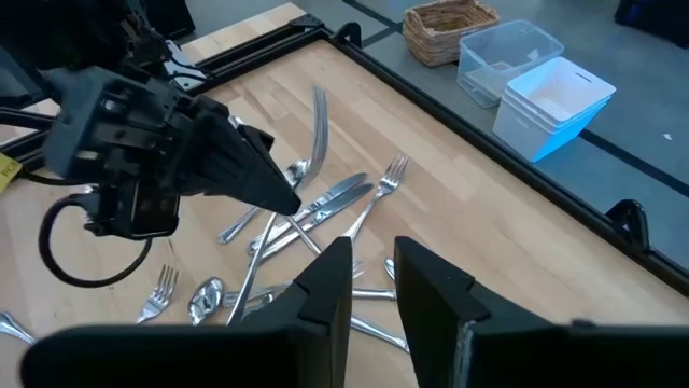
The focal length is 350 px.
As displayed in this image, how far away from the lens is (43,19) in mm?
201

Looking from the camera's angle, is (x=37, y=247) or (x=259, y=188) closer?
(x=259, y=188)

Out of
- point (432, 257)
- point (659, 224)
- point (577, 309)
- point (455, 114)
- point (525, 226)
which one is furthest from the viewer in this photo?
point (659, 224)

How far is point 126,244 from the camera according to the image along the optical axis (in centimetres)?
50.6

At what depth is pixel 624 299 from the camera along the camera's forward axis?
17.19 inches

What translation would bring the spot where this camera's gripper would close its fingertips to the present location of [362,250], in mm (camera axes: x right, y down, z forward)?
(17, 63, 380)

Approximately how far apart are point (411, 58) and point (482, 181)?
183.7cm

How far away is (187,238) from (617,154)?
77.39 inches

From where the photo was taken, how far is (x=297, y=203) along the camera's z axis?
22.5cm

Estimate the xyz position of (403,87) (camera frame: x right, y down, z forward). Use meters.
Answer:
(0.116, -0.200, 0.673)

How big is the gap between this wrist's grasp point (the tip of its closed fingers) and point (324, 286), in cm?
4.1

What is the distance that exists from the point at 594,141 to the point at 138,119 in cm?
207.5

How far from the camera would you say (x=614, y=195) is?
5.060ft

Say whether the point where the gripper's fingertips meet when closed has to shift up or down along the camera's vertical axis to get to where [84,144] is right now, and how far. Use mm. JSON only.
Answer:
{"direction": "up", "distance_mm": 42}

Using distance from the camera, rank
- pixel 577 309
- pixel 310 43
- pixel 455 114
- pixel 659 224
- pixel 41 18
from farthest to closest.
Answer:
pixel 659 224 > pixel 310 43 > pixel 455 114 > pixel 577 309 > pixel 41 18

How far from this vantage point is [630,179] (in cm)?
159.4

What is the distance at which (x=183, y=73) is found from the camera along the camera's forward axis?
0.674m

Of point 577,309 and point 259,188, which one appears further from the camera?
point 577,309

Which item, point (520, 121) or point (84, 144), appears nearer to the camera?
point (84, 144)

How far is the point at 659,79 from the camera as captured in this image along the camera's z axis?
2000 millimetres

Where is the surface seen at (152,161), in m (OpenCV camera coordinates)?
(-0.114, -0.018, 0.210)

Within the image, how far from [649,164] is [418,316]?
2.119 metres

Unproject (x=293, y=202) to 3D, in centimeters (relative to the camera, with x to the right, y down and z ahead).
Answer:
(-3.1, 0.6, 22.2)

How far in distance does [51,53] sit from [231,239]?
12.96 inches

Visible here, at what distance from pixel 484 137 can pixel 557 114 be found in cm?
116.1

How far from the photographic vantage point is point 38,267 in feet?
1.610

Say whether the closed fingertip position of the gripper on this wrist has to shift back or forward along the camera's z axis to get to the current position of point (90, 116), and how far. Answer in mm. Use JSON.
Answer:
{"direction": "forward", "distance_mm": 60}
